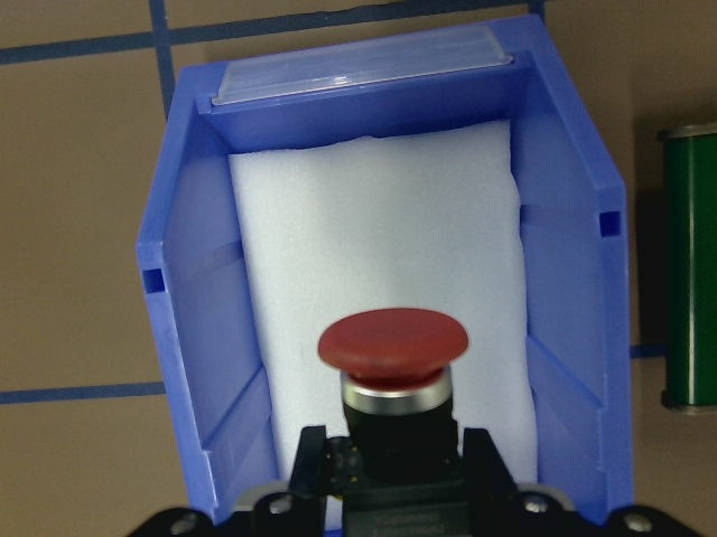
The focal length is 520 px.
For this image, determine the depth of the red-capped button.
14.1 cm
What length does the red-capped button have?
4.1 cm
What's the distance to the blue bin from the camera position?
24.0 cm
